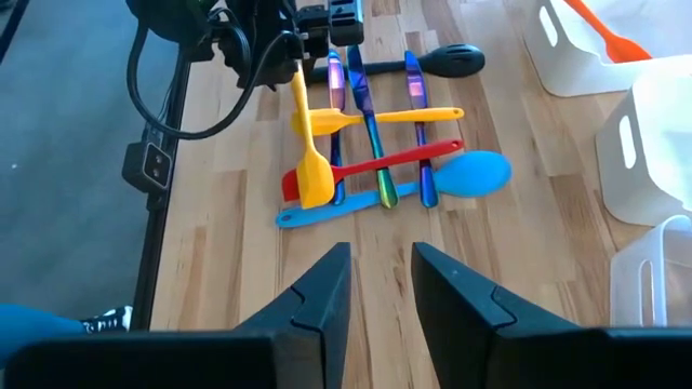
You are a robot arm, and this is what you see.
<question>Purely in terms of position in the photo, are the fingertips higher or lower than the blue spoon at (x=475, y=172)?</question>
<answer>The fingertips are lower in the photo.</answer>
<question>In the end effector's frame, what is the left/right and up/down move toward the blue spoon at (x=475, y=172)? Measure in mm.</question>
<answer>You'd move 130 mm to the right and 62 mm down.</answer>
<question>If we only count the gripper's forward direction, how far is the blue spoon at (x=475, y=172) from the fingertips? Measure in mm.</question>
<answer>That'd be 289 mm.</answer>
